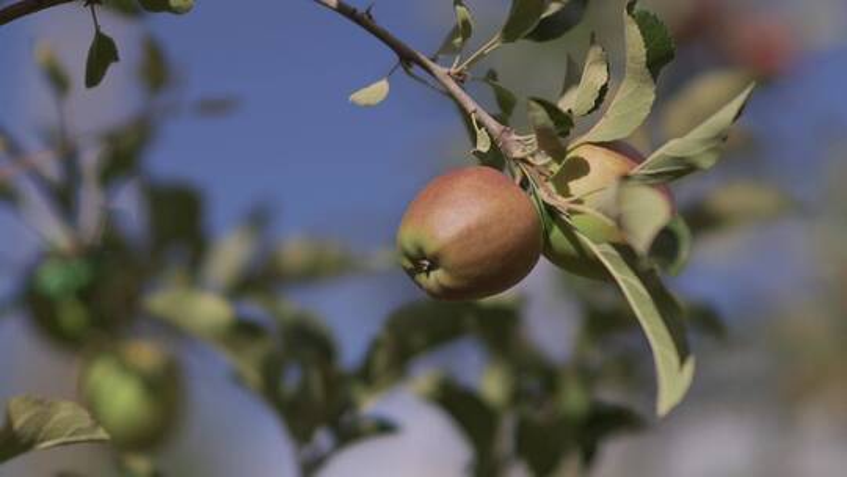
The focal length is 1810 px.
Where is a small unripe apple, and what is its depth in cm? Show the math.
Location: (469, 236)
Edges: (402, 258), (537, 212)
Size in pixels = √((537 − 402)² + (258 − 212)²) = 143 px
True size ≈ 6.2 cm
Depth = focal length × true size / size in pixels = 1810 × 6.2 / 143 = 78.5 cm
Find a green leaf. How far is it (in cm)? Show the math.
Location: (653, 328)
Edges: (607, 243), (684, 396)
Size in pixels = √((684 − 607)² + (396 − 243)²) = 171 px
True size ≈ 6.8 cm
Depth = focal length × true size / size in pixels = 1810 × 6.8 / 171 = 72.0 cm
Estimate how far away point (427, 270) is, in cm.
82.5
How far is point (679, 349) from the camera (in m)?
0.722
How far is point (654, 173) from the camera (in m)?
0.780
